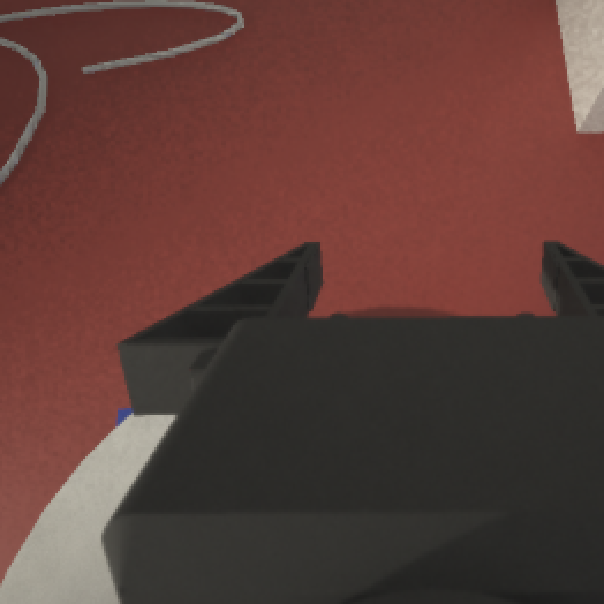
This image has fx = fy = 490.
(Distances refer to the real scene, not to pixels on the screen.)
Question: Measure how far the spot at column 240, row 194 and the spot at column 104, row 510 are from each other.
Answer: 13.6 cm

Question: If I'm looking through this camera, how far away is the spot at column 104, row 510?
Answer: 23.8 cm

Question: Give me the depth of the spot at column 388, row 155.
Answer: 24.1 cm

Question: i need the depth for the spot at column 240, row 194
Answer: 25.8 cm

